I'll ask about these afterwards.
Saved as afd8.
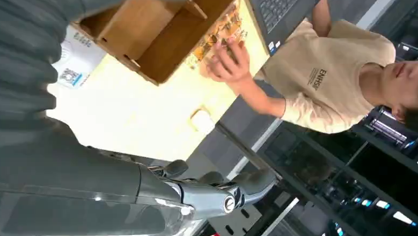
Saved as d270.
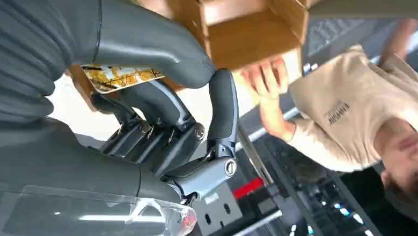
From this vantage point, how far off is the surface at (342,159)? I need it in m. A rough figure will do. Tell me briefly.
Estimated at 0.74 metres.
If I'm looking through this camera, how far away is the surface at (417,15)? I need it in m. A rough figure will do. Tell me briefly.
Close to 0.22 metres.
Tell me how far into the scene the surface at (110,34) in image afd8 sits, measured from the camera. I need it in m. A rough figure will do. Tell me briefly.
0.29 metres from the camera.
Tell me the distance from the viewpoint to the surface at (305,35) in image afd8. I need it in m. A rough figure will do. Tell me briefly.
About 0.81 metres from the camera.
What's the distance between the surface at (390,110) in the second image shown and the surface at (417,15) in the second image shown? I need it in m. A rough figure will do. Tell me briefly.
0.61 metres
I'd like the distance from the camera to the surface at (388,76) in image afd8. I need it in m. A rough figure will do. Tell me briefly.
Maybe 0.62 metres.
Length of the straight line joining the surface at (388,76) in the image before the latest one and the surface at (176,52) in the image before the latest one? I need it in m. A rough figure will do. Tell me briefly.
The distance is about 0.62 metres.
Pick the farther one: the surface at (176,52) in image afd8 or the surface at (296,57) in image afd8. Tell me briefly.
I'd go with the surface at (296,57) in image afd8.
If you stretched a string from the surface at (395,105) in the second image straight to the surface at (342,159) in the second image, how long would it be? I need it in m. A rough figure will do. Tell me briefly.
Roughly 0.23 metres.
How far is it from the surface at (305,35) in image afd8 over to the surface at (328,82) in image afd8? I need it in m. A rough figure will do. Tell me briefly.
About 0.19 metres.
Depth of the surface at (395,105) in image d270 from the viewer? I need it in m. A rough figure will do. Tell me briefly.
0.71 metres.
